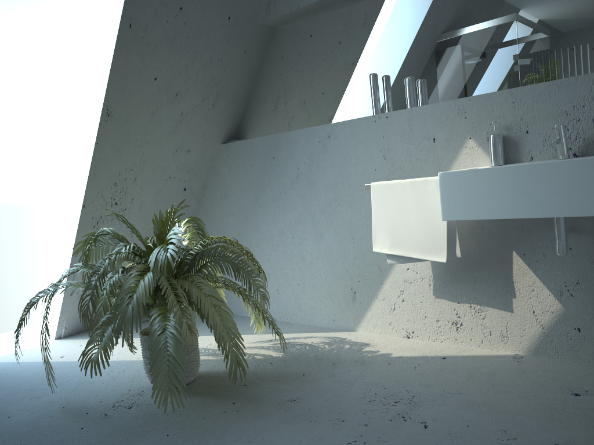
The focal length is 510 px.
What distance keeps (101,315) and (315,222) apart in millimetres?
1385

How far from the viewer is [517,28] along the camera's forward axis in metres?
2.35

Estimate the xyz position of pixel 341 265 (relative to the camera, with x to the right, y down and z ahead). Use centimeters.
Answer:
(26, 25, 304)

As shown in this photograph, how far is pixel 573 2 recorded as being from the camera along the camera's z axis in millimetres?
2189

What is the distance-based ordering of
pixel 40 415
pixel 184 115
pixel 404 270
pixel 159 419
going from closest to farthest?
1. pixel 159 419
2. pixel 40 415
3. pixel 404 270
4. pixel 184 115

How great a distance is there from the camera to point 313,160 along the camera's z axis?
10.1ft

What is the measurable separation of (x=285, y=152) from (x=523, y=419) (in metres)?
2.00

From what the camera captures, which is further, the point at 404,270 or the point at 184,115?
the point at 184,115

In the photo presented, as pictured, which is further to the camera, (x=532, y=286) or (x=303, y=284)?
(x=303, y=284)

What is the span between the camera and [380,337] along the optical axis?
288 cm

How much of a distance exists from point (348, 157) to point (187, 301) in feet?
4.14

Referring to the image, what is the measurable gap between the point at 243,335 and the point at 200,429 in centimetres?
119

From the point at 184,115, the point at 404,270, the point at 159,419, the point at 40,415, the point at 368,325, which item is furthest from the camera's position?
the point at 184,115

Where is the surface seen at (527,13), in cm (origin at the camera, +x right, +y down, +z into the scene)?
(103, -94, 231)

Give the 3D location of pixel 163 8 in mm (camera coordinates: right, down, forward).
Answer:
(-695, -1115, 2675)

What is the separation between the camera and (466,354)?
248cm

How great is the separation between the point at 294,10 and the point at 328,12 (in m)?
0.20

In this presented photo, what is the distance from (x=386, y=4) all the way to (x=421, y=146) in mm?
811

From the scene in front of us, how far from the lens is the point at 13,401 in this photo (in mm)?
2520

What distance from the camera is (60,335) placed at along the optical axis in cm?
360

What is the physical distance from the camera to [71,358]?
311cm

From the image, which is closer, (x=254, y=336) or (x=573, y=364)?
(x=573, y=364)

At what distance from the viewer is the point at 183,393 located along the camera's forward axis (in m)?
1.90
